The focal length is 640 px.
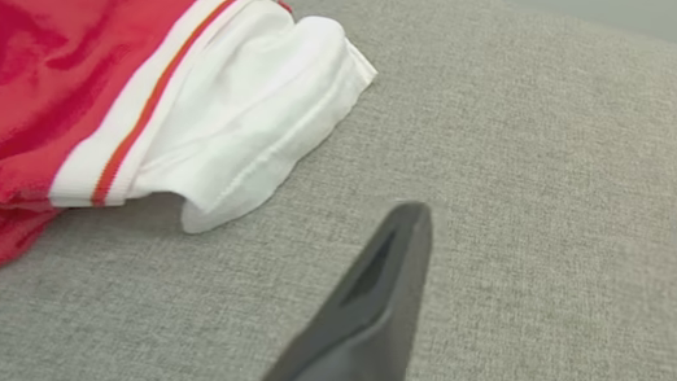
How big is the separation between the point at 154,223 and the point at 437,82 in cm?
15.1

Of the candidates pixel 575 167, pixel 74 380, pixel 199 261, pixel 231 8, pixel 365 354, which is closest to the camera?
pixel 365 354

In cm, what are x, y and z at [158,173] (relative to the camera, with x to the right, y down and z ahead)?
(-5.3, -0.6, 22.1)

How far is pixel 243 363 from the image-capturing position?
0.20 metres

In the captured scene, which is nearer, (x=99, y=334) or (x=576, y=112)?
(x=99, y=334)

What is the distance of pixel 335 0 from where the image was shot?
391 millimetres

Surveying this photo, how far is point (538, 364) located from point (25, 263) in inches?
6.40

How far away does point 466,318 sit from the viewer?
211 mm

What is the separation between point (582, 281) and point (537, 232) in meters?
0.03

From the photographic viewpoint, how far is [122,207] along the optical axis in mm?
245

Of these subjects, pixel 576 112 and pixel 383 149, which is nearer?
pixel 383 149

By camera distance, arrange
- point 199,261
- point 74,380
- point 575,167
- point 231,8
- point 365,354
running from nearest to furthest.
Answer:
point 365,354 < point 74,380 < point 199,261 < point 575,167 < point 231,8

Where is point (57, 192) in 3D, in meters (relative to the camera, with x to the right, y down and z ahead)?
(-0.079, 0.001, 0.214)

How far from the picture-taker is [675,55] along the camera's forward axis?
399mm

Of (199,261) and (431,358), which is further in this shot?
(199,261)

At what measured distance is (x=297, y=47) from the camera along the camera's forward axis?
11.16 inches

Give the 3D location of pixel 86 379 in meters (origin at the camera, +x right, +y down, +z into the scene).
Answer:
(-0.067, 0.052, 0.199)

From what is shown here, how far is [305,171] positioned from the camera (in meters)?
0.26

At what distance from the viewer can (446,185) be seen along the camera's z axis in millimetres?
259

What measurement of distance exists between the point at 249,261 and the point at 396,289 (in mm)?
146

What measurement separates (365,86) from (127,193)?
0.412 ft

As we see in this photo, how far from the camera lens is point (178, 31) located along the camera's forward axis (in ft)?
0.92

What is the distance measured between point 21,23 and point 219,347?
0.13 metres
